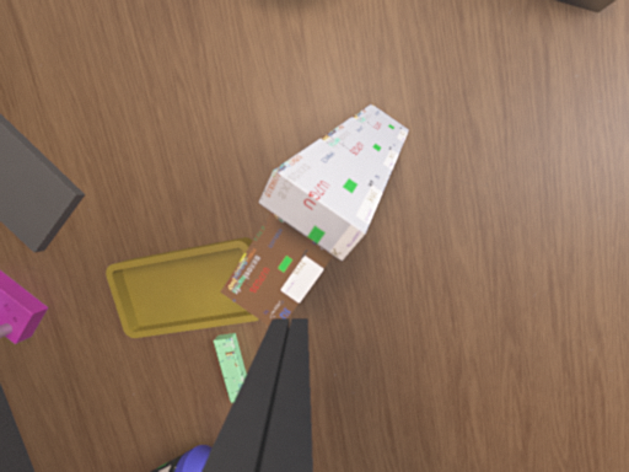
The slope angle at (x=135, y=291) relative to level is 1°.
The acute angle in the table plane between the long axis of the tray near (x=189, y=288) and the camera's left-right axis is 12°.
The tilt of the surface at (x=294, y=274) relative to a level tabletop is 0°.
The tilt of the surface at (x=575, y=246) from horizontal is 0°.
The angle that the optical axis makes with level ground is 78°.
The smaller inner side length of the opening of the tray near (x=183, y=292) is 8 cm.
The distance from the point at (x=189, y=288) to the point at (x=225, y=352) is 9 cm.
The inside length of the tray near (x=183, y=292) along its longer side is 16 cm.
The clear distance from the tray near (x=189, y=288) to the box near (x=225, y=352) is 2 cm.
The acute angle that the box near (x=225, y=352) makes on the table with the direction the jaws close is 78°.
